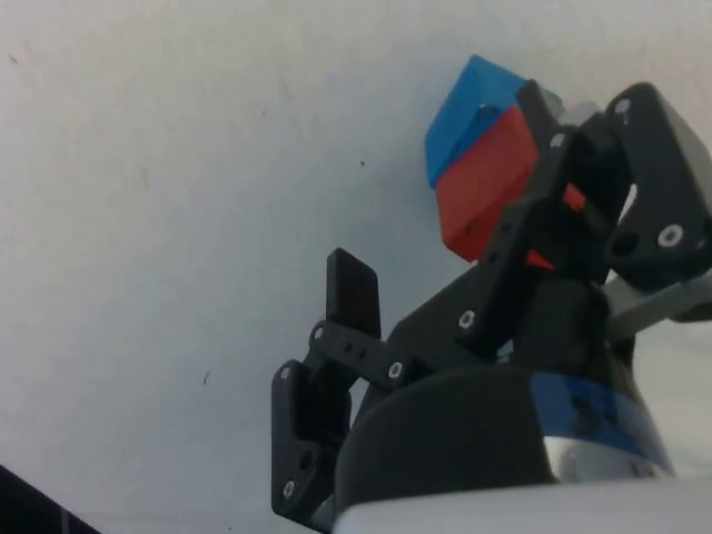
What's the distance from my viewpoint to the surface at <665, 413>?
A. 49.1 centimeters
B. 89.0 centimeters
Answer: A. 49.1 centimeters
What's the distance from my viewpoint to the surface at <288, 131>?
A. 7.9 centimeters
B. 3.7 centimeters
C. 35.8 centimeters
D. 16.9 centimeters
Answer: C. 35.8 centimeters
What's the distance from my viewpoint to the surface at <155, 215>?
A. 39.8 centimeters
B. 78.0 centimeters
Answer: A. 39.8 centimeters
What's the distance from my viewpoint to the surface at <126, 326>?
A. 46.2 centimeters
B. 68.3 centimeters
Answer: A. 46.2 centimeters
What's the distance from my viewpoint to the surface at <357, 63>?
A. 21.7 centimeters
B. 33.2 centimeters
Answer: B. 33.2 centimeters
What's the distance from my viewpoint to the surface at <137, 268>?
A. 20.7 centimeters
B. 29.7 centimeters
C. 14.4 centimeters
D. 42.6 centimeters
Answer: D. 42.6 centimeters
